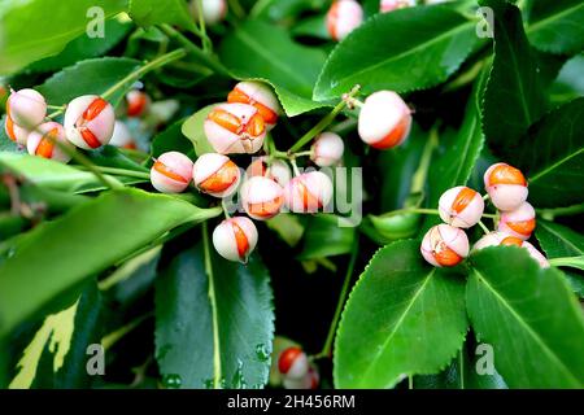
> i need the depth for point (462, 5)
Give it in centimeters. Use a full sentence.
Seen from the camera, point (462, 5) lies at a depth of 24.0 cm.
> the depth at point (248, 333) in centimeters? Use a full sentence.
The distance from the camera to point (248, 333) is 22.4 cm.
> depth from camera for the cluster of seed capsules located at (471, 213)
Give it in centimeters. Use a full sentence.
Relative to the camera, the cluster of seed capsules located at (471, 213) sits at a depth of 19.9 cm.
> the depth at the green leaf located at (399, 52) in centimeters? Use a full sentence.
Seen from the camera, the green leaf located at (399, 52) lies at a depth of 22.9 cm.
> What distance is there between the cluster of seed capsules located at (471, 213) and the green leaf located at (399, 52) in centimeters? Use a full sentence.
The vector from the cluster of seed capsules located at (471, 213) to the green leaf located at (399, 52) has a length of 4.7 cm.
